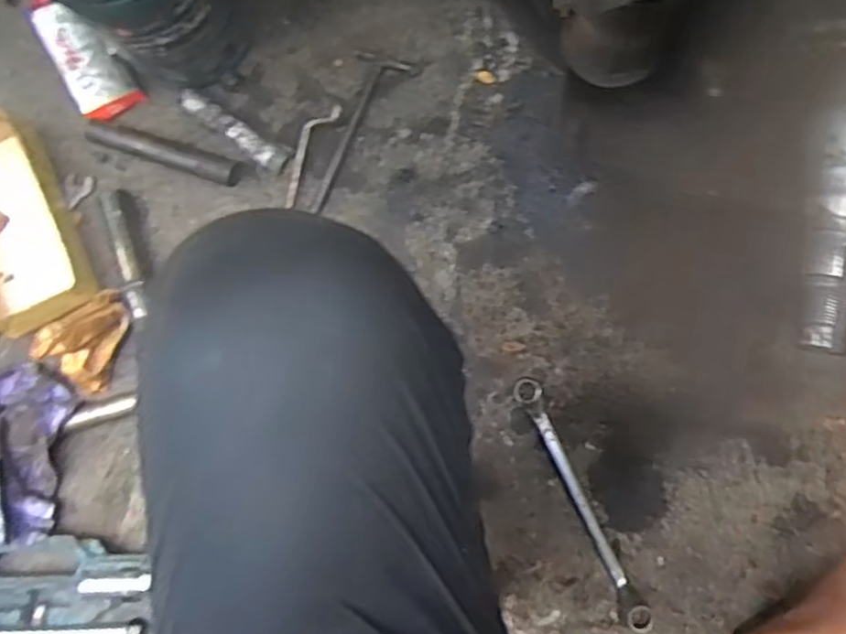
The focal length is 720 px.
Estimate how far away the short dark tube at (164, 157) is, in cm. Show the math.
Edge pixels: (85, 127), (241, 176)
Physical size ≈ 16.6 cm
Apparent size = √((241 - 85)² + (176 - 127)²) = 164 px
Depth = focal length × physical size / apparent size = 720 × 16.6 / 164 = 72.9 cm
